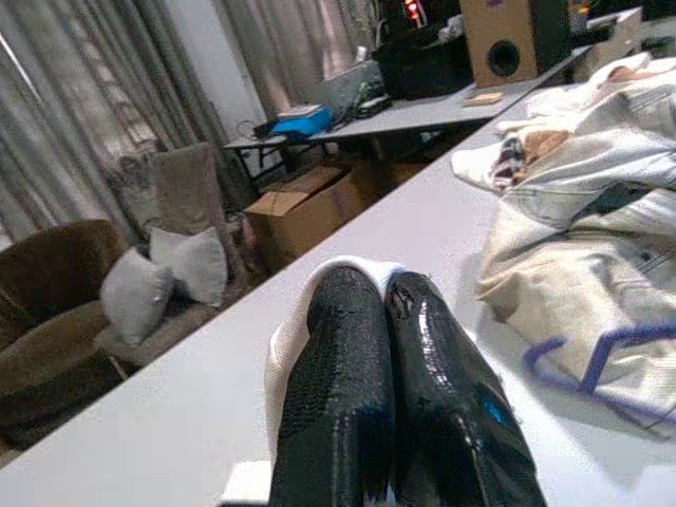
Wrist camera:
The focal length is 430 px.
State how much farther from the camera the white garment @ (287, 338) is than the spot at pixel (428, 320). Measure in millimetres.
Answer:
~35 mm.
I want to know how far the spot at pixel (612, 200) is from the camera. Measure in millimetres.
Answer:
~459 mm.
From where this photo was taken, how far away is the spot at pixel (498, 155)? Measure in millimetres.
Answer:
~798 mm.
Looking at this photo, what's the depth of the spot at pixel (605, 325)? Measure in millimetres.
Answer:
~332 mm.
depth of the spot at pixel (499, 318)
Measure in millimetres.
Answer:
~474 mm.
